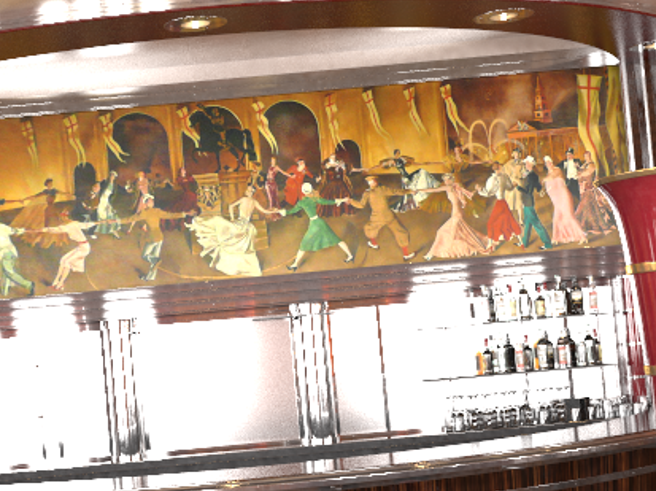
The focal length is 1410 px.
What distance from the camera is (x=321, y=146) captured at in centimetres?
1044

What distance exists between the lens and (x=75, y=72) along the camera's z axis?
33.3ft

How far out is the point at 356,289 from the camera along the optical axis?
10.4m

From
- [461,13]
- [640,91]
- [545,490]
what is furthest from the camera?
[640,91]

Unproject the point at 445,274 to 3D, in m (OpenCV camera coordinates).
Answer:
(0.85, 0.21, 10.42)

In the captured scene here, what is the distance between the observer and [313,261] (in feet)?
34.0

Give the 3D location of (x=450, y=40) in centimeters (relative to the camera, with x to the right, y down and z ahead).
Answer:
(88, -149, 1045)

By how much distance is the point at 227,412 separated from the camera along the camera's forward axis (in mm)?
10439

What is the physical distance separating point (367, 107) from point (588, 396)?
2716 mm

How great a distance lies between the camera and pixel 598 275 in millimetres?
10549

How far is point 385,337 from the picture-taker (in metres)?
10.6

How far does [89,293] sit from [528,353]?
10.7 feet

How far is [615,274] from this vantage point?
10.6 meters

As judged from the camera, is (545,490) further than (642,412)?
No

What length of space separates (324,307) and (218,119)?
1587mm

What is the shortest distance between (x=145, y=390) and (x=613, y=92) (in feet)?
13.5

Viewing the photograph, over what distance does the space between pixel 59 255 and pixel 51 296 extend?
12.3 inches

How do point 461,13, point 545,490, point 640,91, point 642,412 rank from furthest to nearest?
1. point 640,91
2. point 642,412
3. point 461,13
4. point 545,490

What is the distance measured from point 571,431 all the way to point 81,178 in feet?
13.2

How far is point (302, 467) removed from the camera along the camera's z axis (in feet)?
24.7

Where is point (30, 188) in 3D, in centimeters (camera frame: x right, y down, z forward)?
(-218, -42, 1022)
